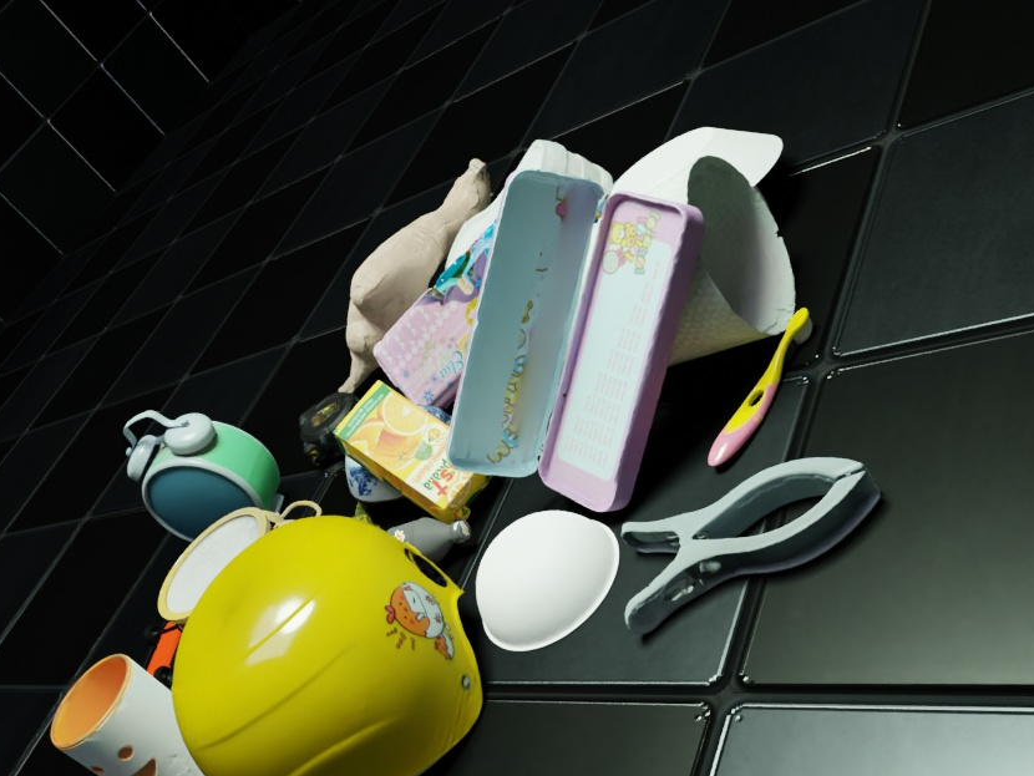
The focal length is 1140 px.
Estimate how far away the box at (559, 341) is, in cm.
77.6
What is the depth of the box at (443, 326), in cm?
100.3
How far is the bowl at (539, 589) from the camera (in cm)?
76.9
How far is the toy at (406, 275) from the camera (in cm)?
120.7
